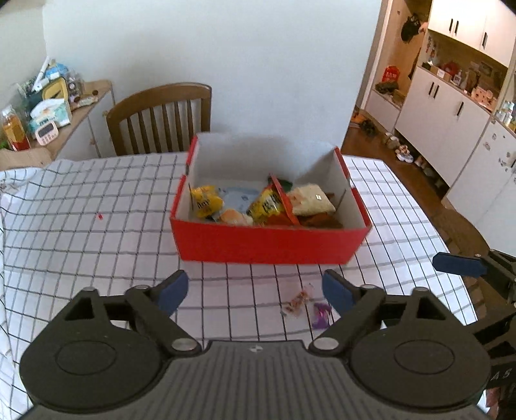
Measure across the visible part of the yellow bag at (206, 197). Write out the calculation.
True size ≈ 5.7 cm
Endpoints: (205, 185), (209, 218)
Size in pixels = √((209 − 205)² + (218 − 185)²) = 33 px
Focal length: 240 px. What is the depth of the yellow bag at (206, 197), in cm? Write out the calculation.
Distance from the camera = focal length × true size / size in pixels = 240 × 5.7 / 33 = 41.5 cm
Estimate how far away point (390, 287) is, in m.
0.36
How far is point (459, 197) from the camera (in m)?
1.50
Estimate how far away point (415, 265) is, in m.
0.40
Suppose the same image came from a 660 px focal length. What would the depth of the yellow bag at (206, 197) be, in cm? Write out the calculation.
Distance from the camera = focal length × true size / size in pixels = 660 × 5.7 / 33 = 114.0 cm
